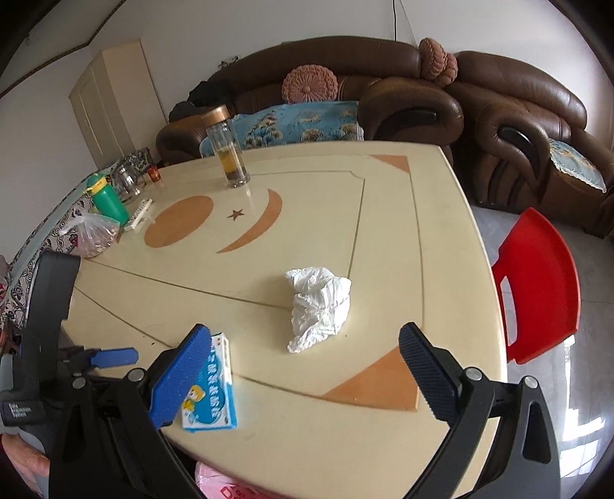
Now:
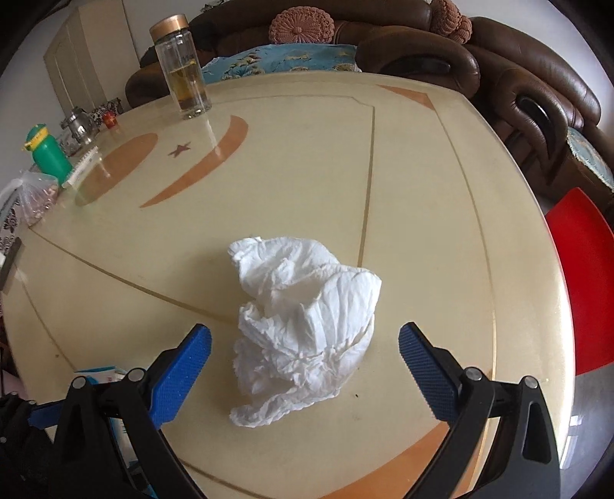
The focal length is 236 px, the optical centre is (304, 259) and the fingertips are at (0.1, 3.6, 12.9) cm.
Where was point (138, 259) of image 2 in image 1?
[225, 282]
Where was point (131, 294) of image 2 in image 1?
[224, 301]
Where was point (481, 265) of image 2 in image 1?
[417, 274]
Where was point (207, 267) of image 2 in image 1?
[272, 285]
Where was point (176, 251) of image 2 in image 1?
[252, 277]
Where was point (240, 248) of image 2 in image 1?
[291, 273]
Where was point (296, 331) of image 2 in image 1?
[317, 298]
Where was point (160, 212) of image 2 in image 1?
[234, 256]
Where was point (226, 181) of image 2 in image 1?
[274, 239]
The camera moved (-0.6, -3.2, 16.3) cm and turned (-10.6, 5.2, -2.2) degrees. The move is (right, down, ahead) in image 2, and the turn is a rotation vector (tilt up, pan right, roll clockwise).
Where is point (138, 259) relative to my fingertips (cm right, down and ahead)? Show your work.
Match in image 1: (225, 282)
Lens distortion: too large to triangulate
Depth ≈ 17.1 cm
Right of the camera ≈ -14.6 cm
Down from the camera ≈ 0.0 cm
From the fingertips = (right, down, depth) - fingertips = (-14.6, 0.0, 17.1) - (0.1, 3.6, 12.9) = (-14.7, -3.6, 4.2) cm
Between the fingers? no
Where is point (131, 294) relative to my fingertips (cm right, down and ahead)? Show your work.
Match in image 1: (224, 301)
Lens distortion: too large to triangulate
Depth ≈ 15.2 cm
Right of the camera ≈ -13.9 cm
Down from the camera ≈ 2.9 cm
From the fingertips = (right, down, depth) - fingertips = (-13.9, 2.9, 15.2) - (0.1, 3.6, 12.9) = (-14.0, -0.7, 2.3) cm
Between the fingers? no
